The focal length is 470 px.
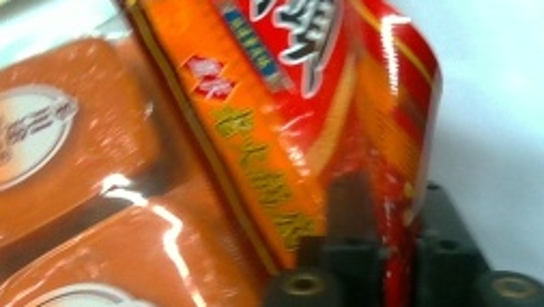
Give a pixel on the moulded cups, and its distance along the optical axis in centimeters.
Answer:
(20, 138), 13.0 centimeters

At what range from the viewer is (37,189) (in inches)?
4.66

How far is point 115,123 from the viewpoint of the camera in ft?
0.41

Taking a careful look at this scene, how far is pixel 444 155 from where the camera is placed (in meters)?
0.12

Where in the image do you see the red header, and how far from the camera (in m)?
(327, 69), 0.111 m

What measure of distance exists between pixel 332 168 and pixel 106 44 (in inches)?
3.30

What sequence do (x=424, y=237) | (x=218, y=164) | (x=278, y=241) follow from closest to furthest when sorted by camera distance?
(x=424, y=237), (x=278, y=241), (x=218, y=164)

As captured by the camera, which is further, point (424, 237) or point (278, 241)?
point (278, 241)

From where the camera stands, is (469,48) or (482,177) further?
(469,48)

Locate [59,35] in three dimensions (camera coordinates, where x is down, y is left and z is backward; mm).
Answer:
(-43, 77, -187)

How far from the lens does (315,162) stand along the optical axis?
0.10 m

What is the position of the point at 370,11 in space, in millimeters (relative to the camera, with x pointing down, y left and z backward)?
(-29, -20, -96)

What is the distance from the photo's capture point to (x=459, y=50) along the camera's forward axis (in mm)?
134

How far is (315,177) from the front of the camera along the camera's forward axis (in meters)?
0.10

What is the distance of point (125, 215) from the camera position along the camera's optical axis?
0.11m

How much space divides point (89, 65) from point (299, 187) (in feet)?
0.25

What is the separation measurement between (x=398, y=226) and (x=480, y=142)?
0.05m

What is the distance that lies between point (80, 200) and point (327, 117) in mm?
60

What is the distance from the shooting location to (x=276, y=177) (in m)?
0.10
